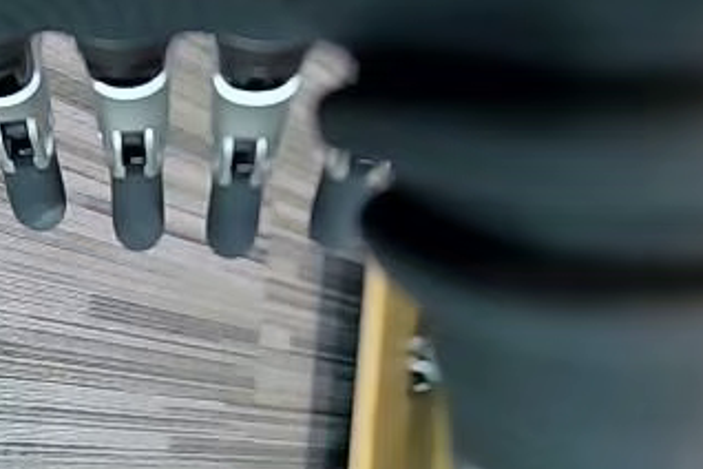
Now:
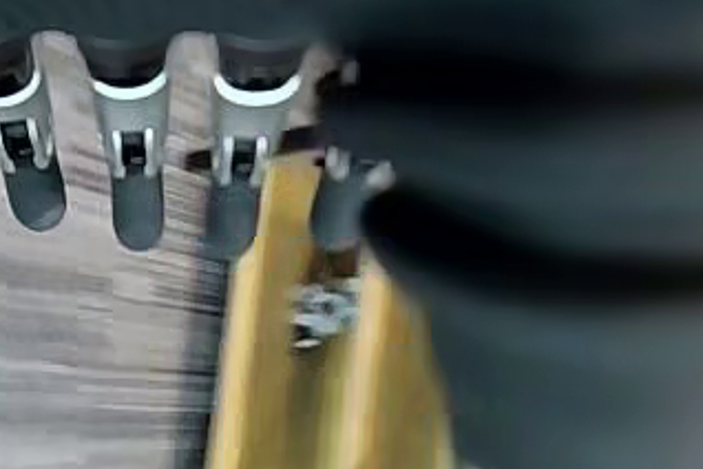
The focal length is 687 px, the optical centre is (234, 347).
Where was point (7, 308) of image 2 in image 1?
[189, 358]
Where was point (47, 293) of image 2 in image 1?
[216, 345]
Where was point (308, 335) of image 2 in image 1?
[422, 380]
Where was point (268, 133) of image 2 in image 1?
on the gripper
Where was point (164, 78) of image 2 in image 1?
on the gripper
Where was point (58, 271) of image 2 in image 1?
[223, 327]
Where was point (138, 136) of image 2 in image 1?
on the gripper
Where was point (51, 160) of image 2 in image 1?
on the gripper
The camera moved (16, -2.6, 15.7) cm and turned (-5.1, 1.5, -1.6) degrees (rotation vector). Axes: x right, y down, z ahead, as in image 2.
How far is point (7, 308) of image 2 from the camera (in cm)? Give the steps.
In image 1: (189, 358)
Lens distortion: small
With the camera's turn undone = (189, 358) rotated by (5.1, -1.5, 1.6) degrees = (171, 295)
Shift in x = 171 − 7 = 164 px
Pixels from centre = 171 − 234 = -63 px
Depth = (focal length × move right − pixels from centre × move ahead) / shift = (687 × 16 − (-63) × 15.7) / 164 = (10992 − (-989.1)) / 164 = 11981.1 / 164 = 73.1 cm
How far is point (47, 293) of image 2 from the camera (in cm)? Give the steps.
In image 1: (216, 345)
Lens distortion: small
With the camera's turn undone = (216, 345) rotated by (5.1, -1.5, 1.6) degrees = (199, 283)
Shift in x = 199 − 47 = 152 px
Pixels from centre = 199 − 234 = -35 px
Depth = (focal length × move right − pixels from centre × move ahead) / shift = (687 × 16 − (-35) × 15.7) / 152 = (10992 − (-549.5)) / 152 = 11541.5 / 152 = 75.9 cm
